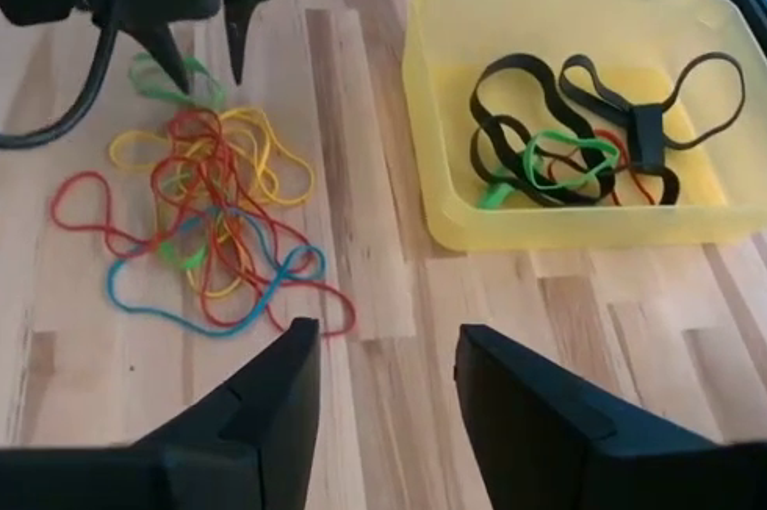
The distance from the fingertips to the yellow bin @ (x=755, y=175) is 39.3 cm.
